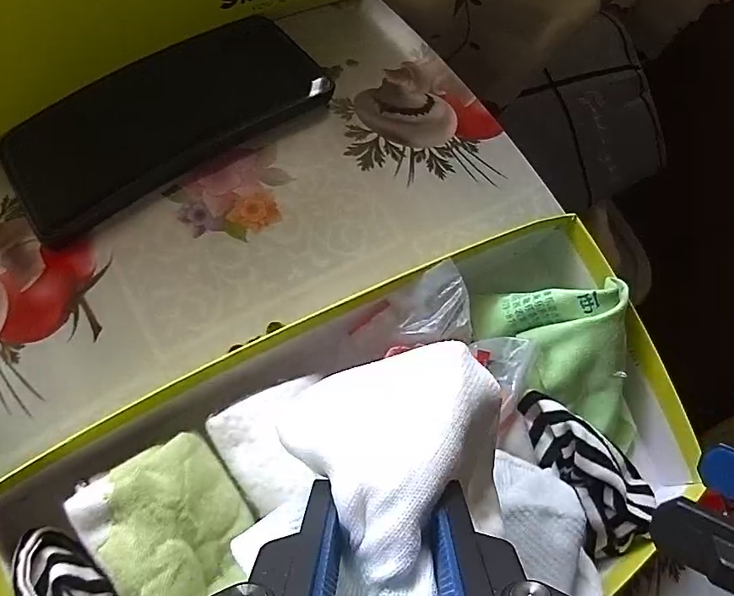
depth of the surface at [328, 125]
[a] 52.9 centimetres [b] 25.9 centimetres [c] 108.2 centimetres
[b] 25.9 centimetres
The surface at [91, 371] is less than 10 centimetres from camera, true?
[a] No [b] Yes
[a] No
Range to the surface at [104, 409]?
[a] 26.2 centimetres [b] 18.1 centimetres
[b] 18.1 centimetres
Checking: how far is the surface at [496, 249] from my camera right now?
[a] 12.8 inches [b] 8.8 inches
[b] 8.8 inches
